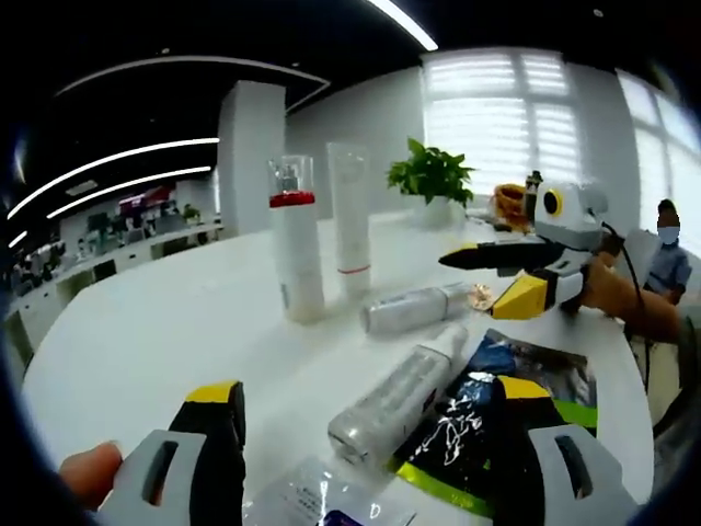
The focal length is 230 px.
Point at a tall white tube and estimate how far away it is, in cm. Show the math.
Position in the image: (351, 225)
Edge pixels: (335, 221), (368, 218)
Apparent size = sqrt((368 - 335)**2 + (221 - 218)**2) = 33 px
Actual size ~ 4.0 cm
Distance = focal length * actual size / apparent size = 230 * 4.0 / 33 = 27.9 cm
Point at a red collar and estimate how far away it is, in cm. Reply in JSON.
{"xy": [292, 199], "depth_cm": 19.2}
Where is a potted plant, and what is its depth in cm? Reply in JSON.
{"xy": [433, 181], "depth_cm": 80.9}
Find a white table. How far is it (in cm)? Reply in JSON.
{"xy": [165, 329], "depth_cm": 20.5}
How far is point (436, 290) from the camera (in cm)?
22.3
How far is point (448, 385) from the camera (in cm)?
13.8
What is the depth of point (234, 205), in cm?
223.2
